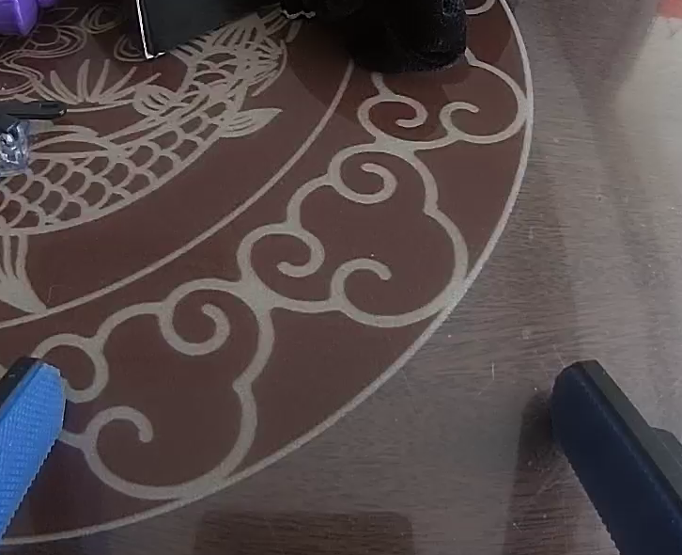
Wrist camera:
Q: i need the depth for pixel (658, 16)
Use inches. Just the number.
A: 8
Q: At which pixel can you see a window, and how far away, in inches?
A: not in the image
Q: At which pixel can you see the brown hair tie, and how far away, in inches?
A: brown hair tie not visible
